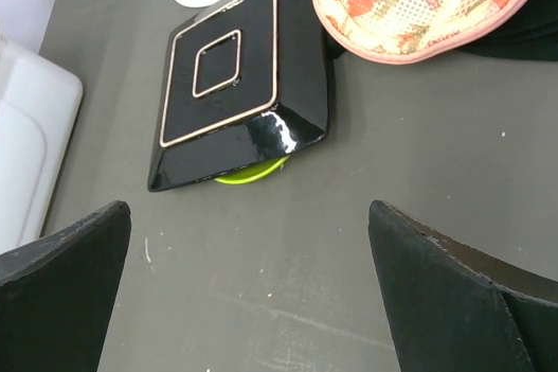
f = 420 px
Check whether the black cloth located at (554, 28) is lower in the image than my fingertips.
No.
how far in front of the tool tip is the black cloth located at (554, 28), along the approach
About 133 mm, forward only.
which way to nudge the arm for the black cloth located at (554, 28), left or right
Right, judging by the image.
